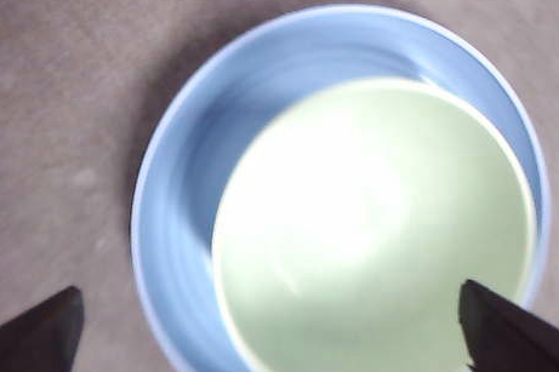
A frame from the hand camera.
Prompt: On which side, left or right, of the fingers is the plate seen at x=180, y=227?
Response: left

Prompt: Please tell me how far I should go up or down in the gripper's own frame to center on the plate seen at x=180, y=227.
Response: down: 4.1 centimetres

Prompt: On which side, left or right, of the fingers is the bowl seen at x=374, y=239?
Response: right

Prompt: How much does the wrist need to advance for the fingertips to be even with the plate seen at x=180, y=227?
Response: approx. 11.7 centimetres

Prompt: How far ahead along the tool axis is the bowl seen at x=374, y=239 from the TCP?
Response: approx. 14.3 centimetres

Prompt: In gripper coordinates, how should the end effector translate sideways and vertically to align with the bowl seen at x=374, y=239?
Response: right: 5.0 centimetres, down: 6.1 centimetres

